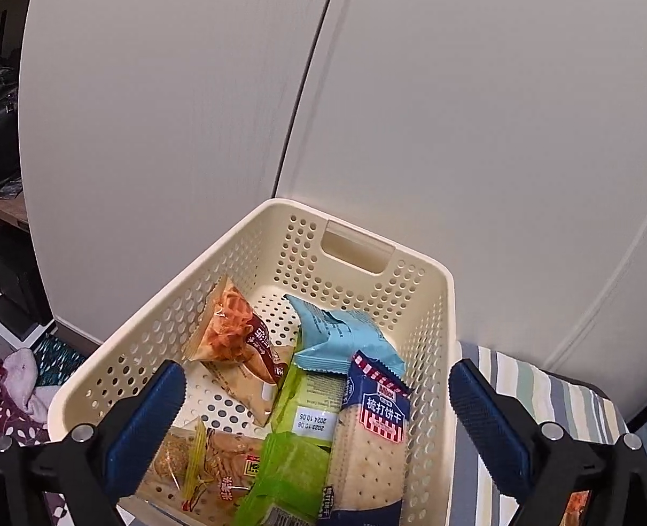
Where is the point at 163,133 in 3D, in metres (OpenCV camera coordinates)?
(-0.166, -0.137, 0.297)

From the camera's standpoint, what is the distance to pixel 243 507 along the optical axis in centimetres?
12.5

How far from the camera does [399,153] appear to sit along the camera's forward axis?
28.1 cm

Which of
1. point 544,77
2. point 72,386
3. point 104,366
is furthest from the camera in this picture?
point 544,77

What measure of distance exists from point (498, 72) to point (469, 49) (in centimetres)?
3.2

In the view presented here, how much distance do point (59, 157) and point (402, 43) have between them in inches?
17.24

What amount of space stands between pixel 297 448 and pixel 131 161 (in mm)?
339

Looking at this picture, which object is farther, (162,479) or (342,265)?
(342,265)

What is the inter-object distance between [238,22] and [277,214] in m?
0.19

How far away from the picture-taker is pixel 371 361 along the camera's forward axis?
201mm

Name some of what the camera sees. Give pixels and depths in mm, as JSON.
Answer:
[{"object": "white cabinet doors", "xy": [478, 82], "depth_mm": 232}, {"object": "green packet", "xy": [291, 477], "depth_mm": 138}, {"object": "soda cracker pack", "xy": [372, 450], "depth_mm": 154}, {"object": "light blue packet", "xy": [345, 333], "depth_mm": 214}]

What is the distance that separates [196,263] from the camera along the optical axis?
0.689 ft

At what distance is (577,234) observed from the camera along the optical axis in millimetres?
284

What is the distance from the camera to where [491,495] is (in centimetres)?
21.9

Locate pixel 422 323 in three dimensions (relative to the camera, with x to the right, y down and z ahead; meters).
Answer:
(0.096, 0.057, 0.304)

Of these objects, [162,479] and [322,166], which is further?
[322,166]

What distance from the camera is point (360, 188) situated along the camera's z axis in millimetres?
305

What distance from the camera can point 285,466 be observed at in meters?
0.14
